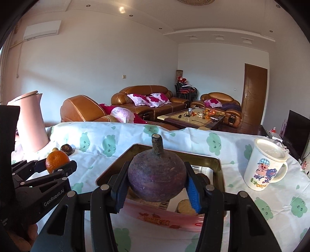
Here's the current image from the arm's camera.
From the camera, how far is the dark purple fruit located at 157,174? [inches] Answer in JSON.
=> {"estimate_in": 3.3}
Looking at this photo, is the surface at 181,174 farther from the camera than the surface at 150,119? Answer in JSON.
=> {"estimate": false}
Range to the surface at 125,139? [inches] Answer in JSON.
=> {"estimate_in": 12.2}
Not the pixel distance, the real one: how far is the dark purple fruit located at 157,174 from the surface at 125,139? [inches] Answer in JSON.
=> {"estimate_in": 9.6}
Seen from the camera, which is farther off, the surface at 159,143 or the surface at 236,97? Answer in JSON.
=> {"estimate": "surface at 236,97"}
